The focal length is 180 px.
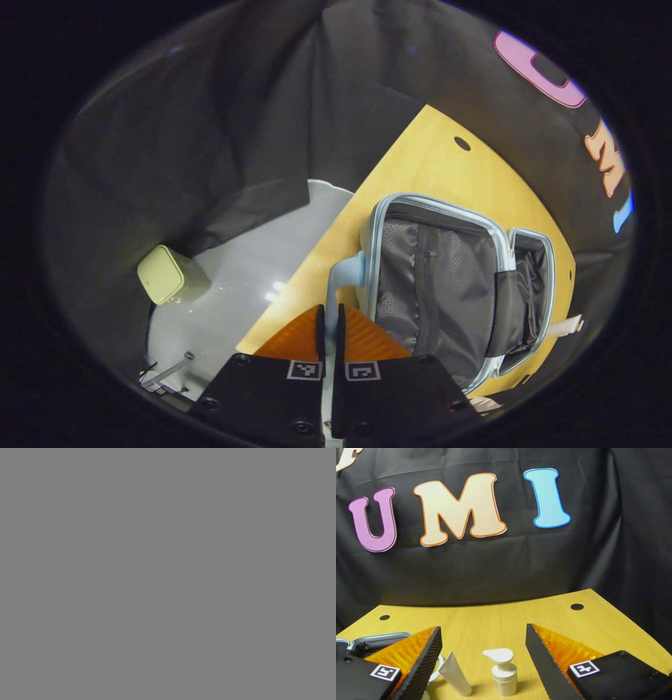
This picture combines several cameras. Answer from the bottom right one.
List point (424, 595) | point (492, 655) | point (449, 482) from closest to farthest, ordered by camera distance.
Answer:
point (492, 655) → point (449, 482) → point (424, 595)

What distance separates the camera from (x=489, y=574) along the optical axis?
72.3 cm

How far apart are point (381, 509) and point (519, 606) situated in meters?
0.779

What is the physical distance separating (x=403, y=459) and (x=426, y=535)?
18.33 inches

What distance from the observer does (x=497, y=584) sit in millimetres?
746

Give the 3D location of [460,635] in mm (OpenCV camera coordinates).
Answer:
(-145, 249, 567)

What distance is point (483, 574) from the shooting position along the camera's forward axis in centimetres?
72.1

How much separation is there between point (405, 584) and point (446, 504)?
0.447m

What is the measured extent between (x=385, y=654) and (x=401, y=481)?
0.800 meters

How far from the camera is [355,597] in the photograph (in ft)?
2.266

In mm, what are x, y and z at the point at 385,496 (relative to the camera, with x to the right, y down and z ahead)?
(-508, -369, 545)

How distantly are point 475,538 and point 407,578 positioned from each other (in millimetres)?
371

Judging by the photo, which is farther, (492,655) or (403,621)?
(403,621)

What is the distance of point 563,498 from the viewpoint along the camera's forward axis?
0.691m

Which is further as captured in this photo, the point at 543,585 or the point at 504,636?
the point at 543,585

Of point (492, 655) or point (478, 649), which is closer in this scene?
point (492, 655)

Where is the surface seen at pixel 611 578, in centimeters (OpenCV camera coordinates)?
(60.1, 4.5, 84.3)

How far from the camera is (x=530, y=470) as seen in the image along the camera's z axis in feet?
2.128

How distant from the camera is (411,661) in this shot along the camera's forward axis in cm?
8.6

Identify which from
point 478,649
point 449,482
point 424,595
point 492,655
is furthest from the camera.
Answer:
point 424,595

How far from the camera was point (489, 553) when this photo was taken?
2.272ft

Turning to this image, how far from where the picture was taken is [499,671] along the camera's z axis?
27.2cm

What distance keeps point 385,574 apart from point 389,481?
0.500 meters
